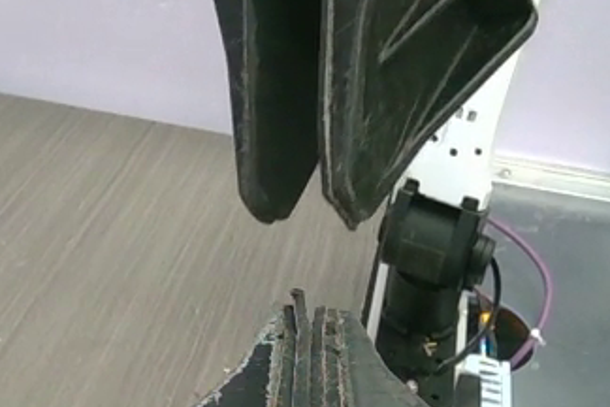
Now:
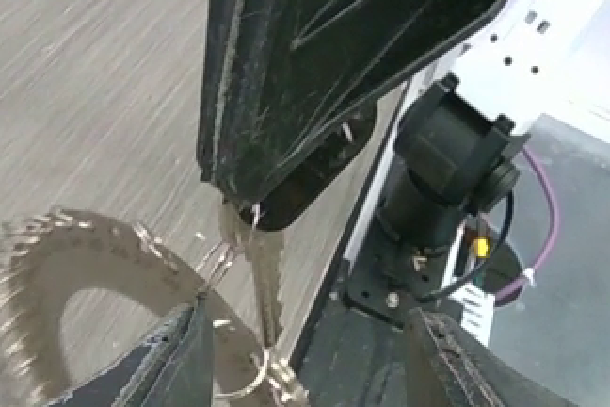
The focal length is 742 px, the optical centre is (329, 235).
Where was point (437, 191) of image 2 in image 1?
[432, 280]
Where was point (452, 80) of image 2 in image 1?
[413, 183]
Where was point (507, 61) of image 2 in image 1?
[453, 152]
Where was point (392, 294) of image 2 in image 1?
[411, 382]
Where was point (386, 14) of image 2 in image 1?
moved
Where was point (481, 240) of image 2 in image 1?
[485, 313]
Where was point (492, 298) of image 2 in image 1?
[507, 364]
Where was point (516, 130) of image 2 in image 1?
[481, 206]
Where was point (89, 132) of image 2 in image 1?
[116, 304]
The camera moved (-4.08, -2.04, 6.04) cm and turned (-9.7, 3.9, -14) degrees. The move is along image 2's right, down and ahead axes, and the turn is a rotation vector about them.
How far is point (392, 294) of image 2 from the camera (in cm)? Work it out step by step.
Same point in image 1: (411, 382)
Lens distortion: small
Without the rotation = (411, 382) rotated by (9.7, -3.9, 14) degrees = (337, 264)
Parallax in x = 337 - 392 = -55 px
Pixels from centre = 337 - 329 = 8 px
Depth = (focal length * move right - pixels from centre * move ahead) / parallax = (742 * (-4.08) - 8 * 6.04) / (-55) = (-3027.36 - 48.32) / (-55) = -3075.68 / (-55) = 55.9 cm
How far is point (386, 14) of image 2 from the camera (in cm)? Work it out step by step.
Same point in image 1: it moved, so can't triangulate
Estimated depth: about 16.9 cm
